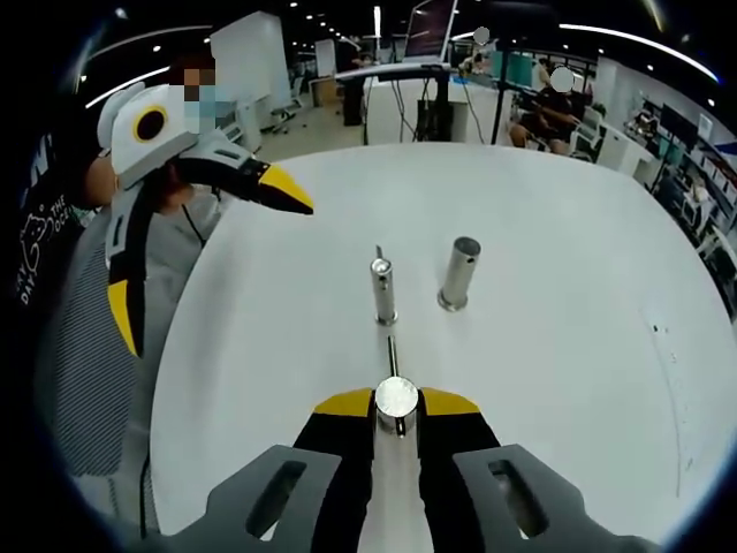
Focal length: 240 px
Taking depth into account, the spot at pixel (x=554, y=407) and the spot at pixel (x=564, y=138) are 234 cm apart.
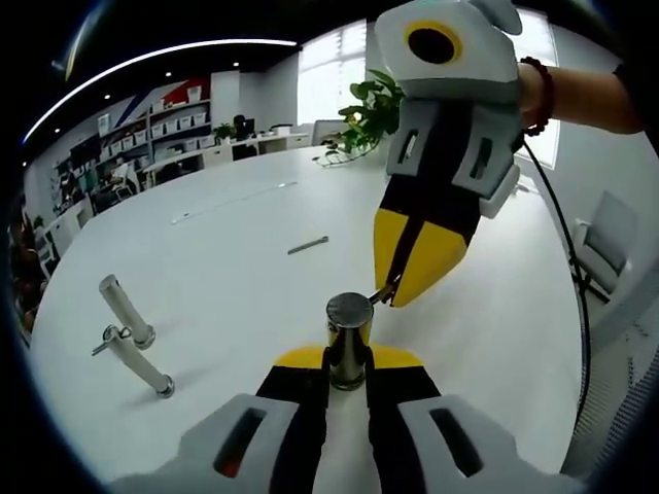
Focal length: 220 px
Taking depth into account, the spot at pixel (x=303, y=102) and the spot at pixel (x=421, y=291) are 449 cm apart.
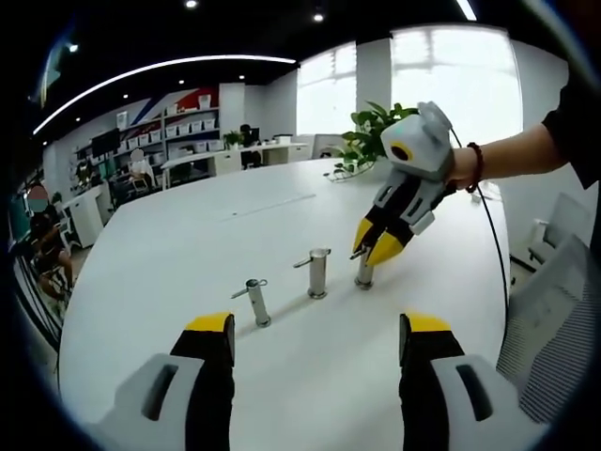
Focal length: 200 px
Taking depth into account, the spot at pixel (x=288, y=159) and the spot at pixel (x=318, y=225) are 310 cm apart.
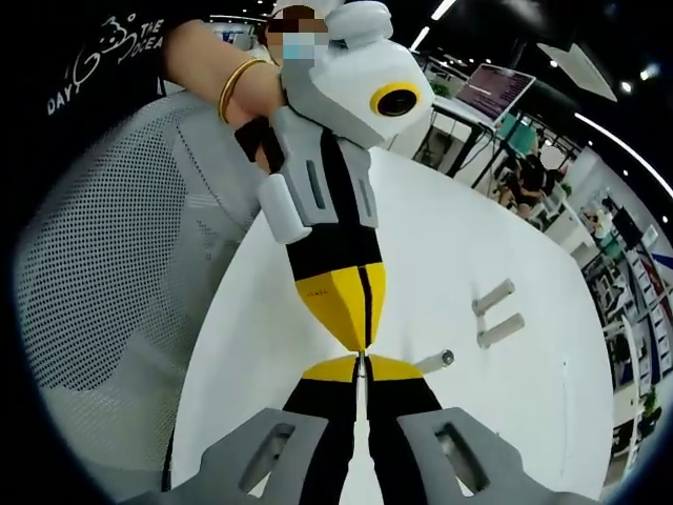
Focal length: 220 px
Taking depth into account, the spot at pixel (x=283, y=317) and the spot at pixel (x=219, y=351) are 7 cm apart.
